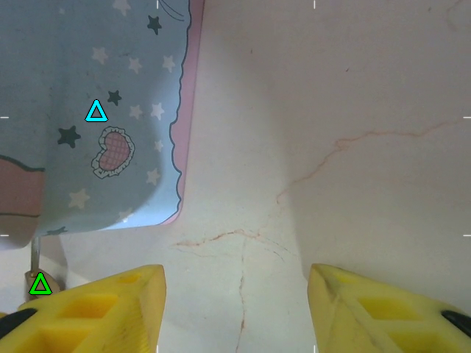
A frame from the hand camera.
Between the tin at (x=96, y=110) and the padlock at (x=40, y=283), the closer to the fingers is the tin.
